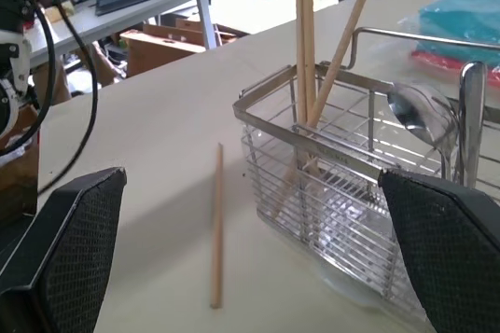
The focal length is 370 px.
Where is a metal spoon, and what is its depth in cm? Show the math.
Position in the image: (422, 109)
Edges: (417, 136), (452, 109)
Size in pixels = √((452 − 417)² + (136 − 109)²) = 44 px
Physical size ≈ 2.6 cm
Distance = focal length × physical size / size in pixels = 370 × 2.6 / 44 = 21.9 cm
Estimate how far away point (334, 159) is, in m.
0.22
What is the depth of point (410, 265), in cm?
8.7
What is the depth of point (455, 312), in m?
0.07
